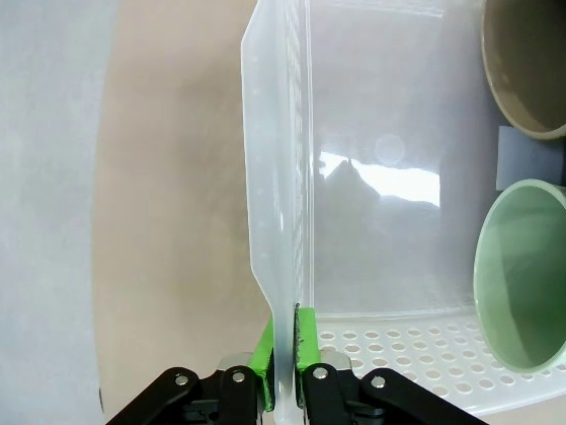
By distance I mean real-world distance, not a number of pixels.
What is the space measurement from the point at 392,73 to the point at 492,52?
62 millimetres

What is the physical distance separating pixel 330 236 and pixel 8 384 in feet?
3.753

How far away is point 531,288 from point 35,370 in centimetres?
108.6

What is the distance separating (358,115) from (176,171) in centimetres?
11.3

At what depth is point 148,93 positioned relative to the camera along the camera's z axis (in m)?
0.210

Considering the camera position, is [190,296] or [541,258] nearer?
[541,258]

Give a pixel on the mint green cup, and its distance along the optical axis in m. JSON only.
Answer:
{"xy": [534, 274], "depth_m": 0.173}

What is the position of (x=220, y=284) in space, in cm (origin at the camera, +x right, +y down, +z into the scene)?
(-4.0, 4.6, 22.8)

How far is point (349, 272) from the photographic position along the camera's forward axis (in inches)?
8.61

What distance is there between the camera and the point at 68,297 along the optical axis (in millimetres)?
750

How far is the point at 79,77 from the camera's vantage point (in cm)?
66.8

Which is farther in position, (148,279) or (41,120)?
(41,120)

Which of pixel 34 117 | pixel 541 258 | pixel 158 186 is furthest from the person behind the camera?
pixel 34 117

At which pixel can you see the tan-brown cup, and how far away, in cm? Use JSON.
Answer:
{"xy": [542, 50], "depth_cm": 15.9}

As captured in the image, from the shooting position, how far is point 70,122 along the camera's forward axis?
683 millimetres

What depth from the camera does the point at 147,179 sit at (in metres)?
0.217

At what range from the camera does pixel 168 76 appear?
0.683ft

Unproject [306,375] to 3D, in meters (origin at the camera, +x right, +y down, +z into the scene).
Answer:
(0.007, 0.048, 0.100)

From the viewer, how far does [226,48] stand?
0.675ft
